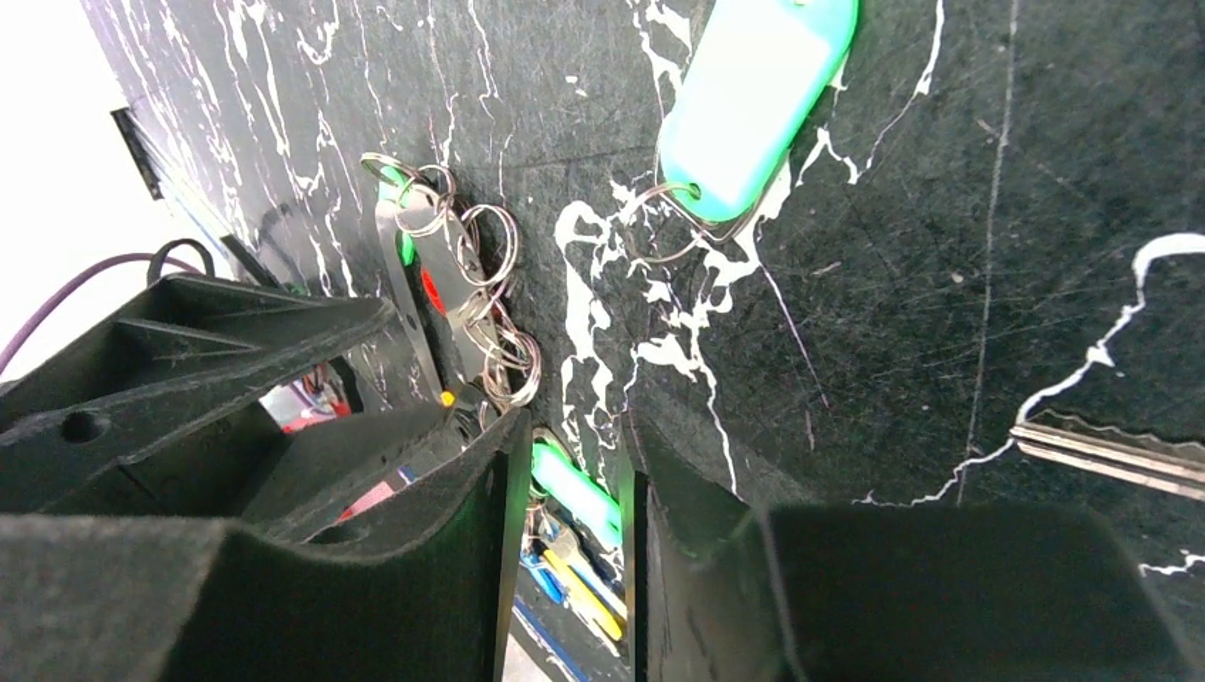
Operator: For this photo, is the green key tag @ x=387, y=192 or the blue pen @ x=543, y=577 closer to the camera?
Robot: Should be the green key tag.
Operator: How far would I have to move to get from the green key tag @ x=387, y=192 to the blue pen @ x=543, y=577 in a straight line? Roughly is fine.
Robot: It comes to 184mm.
